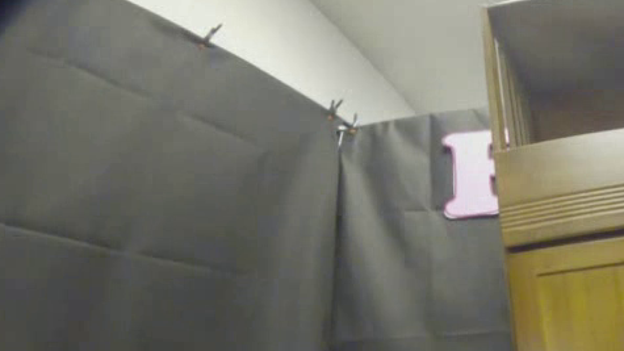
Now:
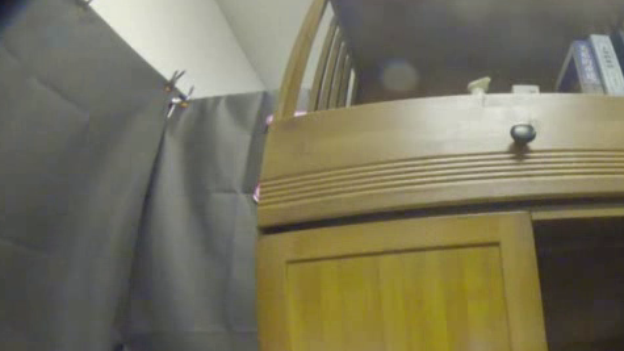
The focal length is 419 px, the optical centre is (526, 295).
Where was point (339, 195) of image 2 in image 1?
[573, 220]
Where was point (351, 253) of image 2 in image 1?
[593, 269]
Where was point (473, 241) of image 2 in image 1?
out of view
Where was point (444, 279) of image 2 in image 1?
out of view
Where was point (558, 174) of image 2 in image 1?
out of view
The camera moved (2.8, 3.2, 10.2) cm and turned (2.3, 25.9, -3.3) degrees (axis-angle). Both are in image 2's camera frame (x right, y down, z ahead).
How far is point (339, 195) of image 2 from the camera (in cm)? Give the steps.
Match in image 1: (573, 220)
Lens distortion: too large to triangulate
Depth ≈ 41.3 cm
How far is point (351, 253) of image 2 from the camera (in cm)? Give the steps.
Match in image 1: (593, 269)
Lens distortion: too large to triangulate
Depth ≈ 39.8 cm
